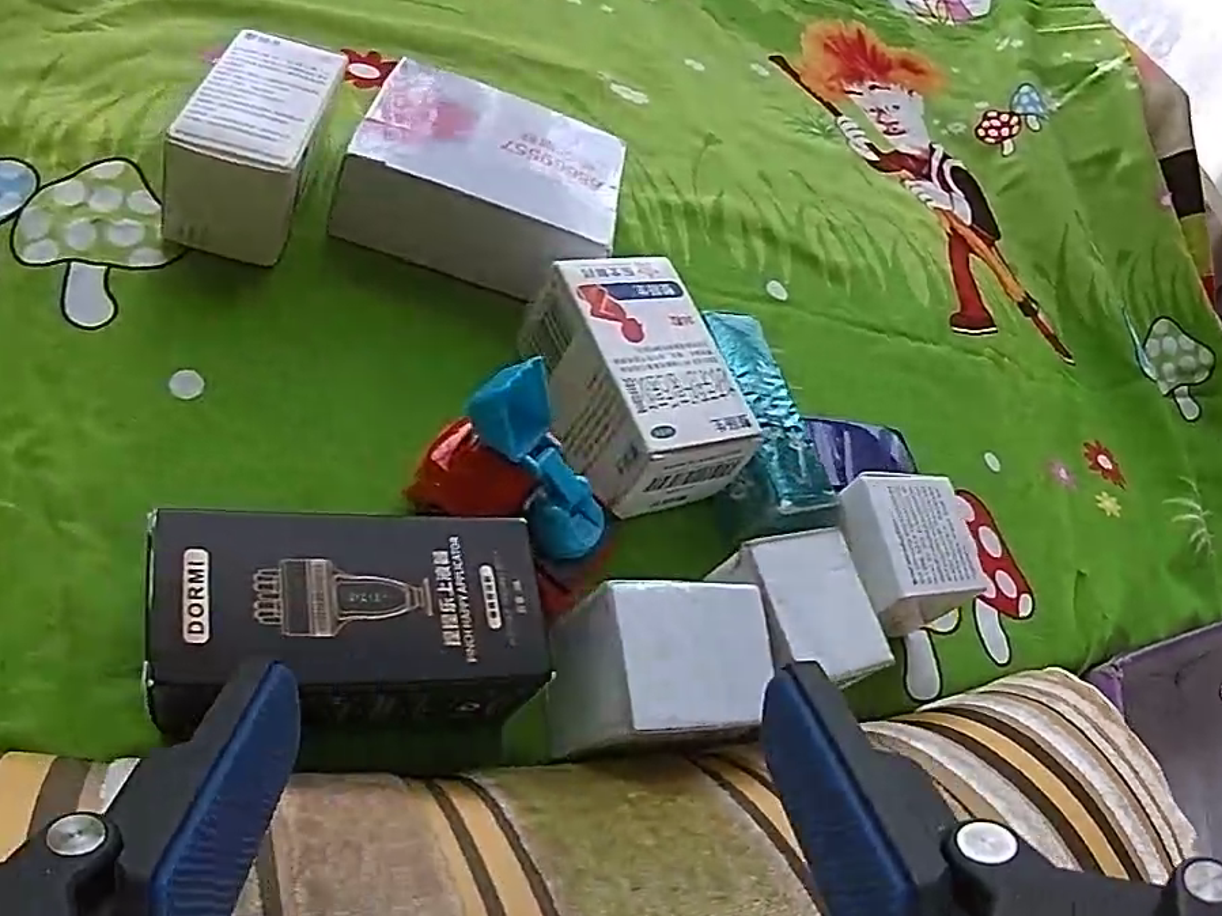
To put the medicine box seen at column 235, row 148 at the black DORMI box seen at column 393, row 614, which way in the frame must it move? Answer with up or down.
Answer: down
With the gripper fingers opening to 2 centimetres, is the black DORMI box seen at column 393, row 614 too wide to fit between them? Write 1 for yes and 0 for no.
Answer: 1
